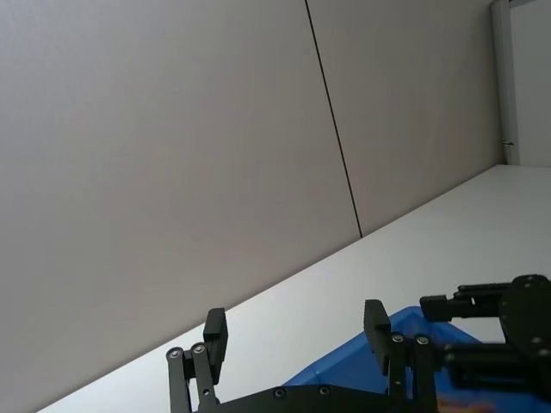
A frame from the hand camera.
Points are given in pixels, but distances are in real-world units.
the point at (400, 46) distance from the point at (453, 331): 20.6 inches
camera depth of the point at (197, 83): 18.8 inches
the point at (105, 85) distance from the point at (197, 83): 4.7 inches
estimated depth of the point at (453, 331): 11.5 inches
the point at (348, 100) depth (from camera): 23.4 inches
